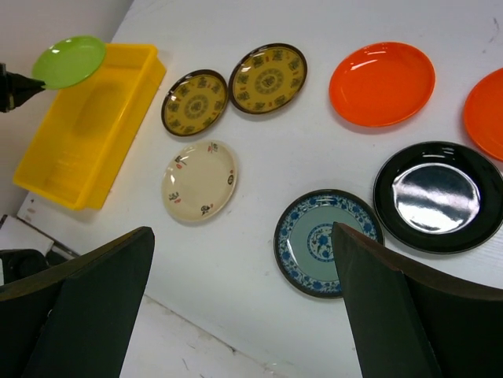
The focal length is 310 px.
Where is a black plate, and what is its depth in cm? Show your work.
Pixel: (438, 190)
Edges: (438, 142), (438, 253)
Apparent size = 253 - 142 = 111 px
True size ≈ 14.8 cm
Distance from the camera = focal length · true size / apparent size = 310 · 14.8 / 111 = 41.3 cm
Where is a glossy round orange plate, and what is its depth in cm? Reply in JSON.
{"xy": [383, 83], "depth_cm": 48.3}
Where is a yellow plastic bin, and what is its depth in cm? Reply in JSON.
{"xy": [71, 164], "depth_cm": 70.5}
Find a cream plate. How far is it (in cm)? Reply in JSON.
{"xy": [201, 173], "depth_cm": 56.0}
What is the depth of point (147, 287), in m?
0.53
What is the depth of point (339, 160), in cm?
47.2
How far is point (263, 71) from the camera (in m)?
0.58
